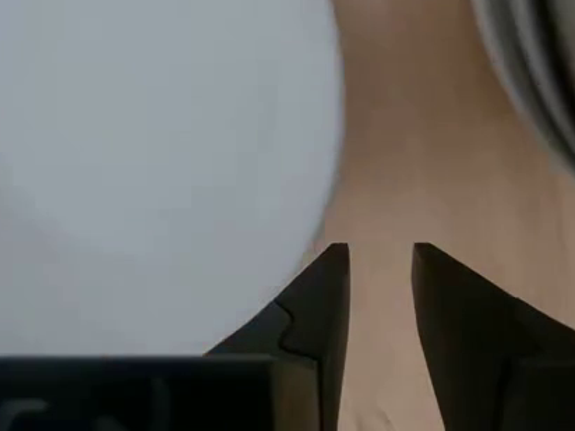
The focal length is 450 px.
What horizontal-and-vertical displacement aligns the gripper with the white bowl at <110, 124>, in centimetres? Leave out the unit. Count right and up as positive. [-9.3, +1.9]
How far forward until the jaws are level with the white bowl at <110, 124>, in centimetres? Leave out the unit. 6.1
